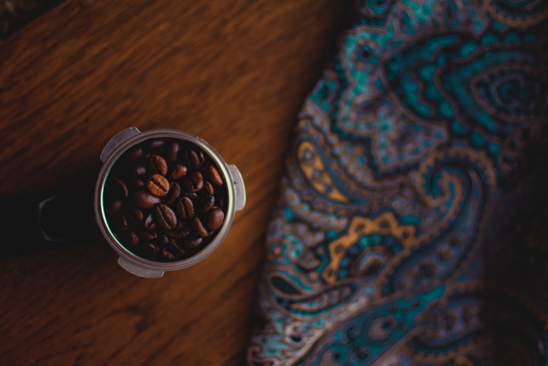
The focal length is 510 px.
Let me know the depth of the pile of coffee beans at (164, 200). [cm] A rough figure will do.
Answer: The depth is 24 centimeters.
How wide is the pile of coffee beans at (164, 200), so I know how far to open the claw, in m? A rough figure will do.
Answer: 0.06 meters, roughly.
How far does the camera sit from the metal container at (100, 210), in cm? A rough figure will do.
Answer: Roughly 24 centimeters from the viewpoint.
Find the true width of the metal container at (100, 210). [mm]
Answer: Just about 70 millimeters.
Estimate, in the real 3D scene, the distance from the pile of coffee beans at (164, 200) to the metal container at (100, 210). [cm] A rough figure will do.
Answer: Approximately 3 centimeters.
